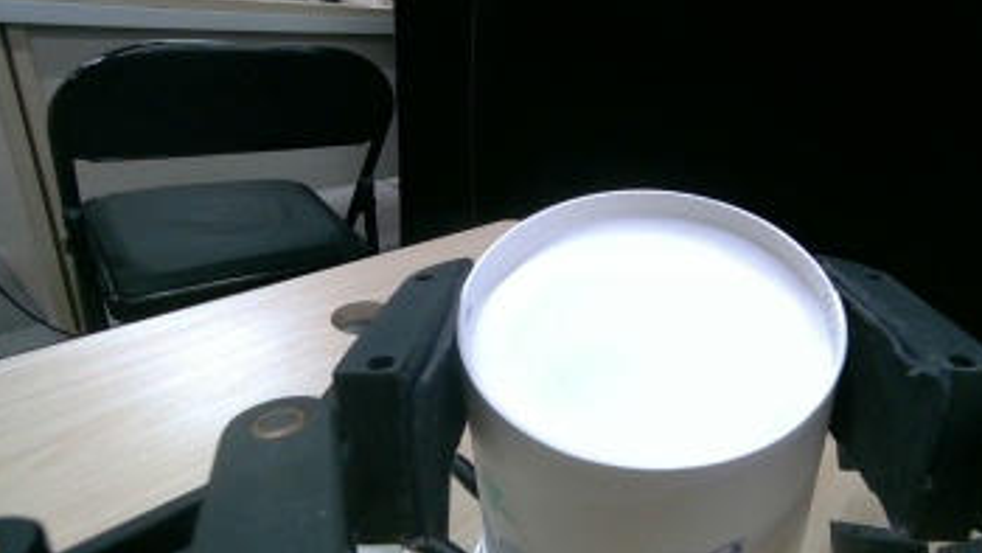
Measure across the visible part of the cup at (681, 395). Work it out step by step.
Physical span ≈ 4.7 cm
Opposite edges: (467, 395), (834, 395)
Span in the image = 834 - 467 = 367 px
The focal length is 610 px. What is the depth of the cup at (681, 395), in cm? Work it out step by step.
Distance from the camera = focal length × physical span / span in the image = 610 × 4.7 / 367 = 7.8 cm
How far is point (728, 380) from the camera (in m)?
0.080
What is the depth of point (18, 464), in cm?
31.1
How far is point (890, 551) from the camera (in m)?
0.267
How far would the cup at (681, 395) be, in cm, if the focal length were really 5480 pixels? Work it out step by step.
Distance from the camera = focal length × physical span / span in the image = 5480 × 4.7 / 367 = 70.2 cm
